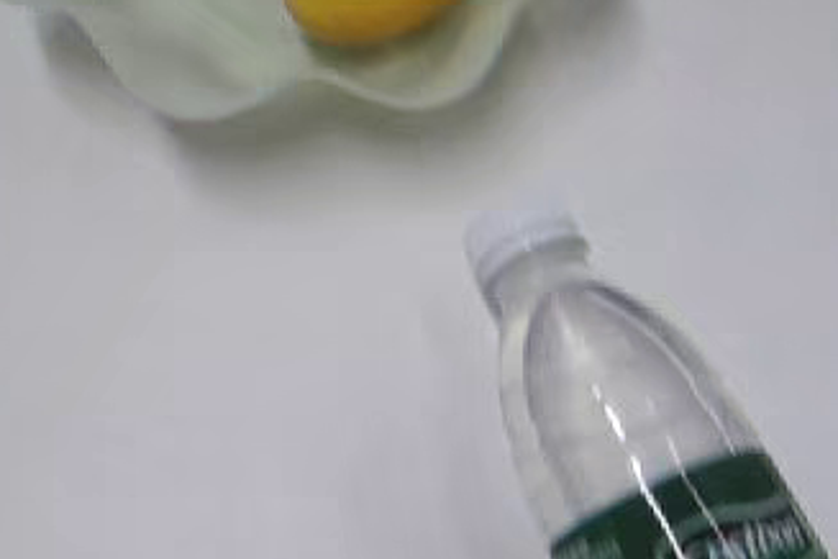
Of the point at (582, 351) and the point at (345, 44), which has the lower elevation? point at (345, 44)
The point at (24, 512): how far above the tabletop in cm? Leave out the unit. 0.0
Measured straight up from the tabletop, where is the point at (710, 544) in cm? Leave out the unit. 5.1
